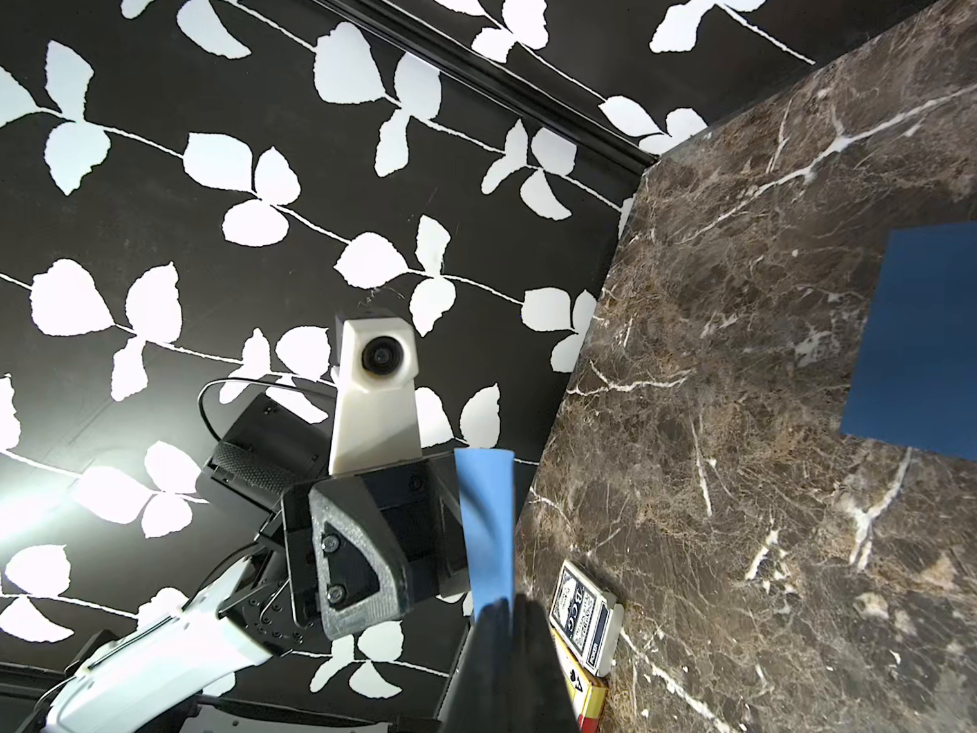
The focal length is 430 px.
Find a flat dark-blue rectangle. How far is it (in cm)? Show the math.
Position in the image: (943, 339)
Opposite edges: (911, 447), (972, 221)
Span in pixels = √((972 − 911)² + (447 − 221)²) = 234 px
Real span ≈ 12.0 cm
Distance from the camera = focal length × real span / span in pixels = 430 × 12.0 / 234 = 22.1 cm
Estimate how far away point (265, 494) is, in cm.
25.4
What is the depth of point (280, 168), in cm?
62.6
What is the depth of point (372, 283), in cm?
67.4
